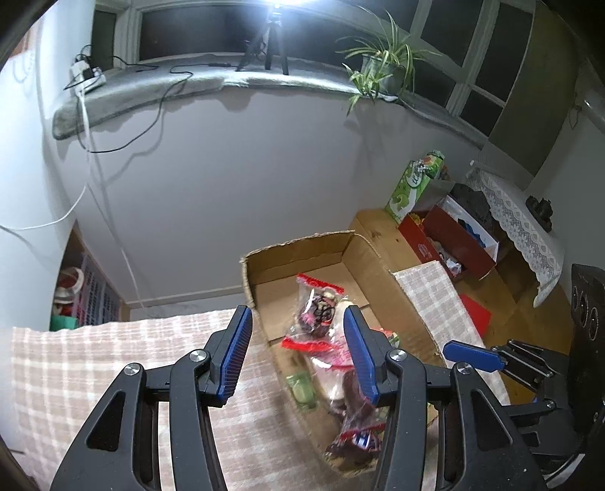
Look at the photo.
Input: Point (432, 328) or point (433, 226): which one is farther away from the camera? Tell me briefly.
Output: Point (433, 226), I'd say.
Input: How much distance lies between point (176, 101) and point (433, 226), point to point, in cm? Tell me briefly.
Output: Best guess: 83.9 centimeters.
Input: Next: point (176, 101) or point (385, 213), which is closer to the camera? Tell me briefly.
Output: Going with point (176, 101).
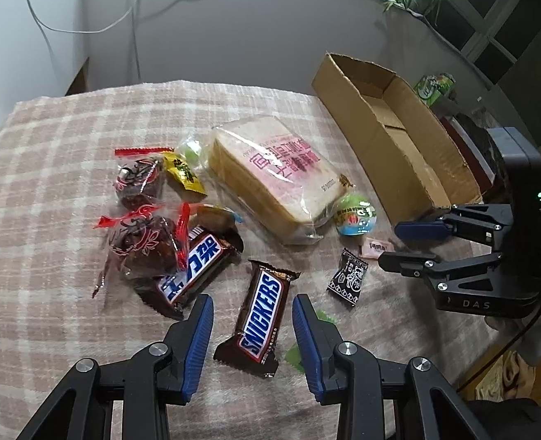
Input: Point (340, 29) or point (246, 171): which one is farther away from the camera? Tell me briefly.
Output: Point (340, 29), I'd say.
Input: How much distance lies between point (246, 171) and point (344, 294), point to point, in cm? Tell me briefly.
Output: Best guess: 12.3 centimeters.
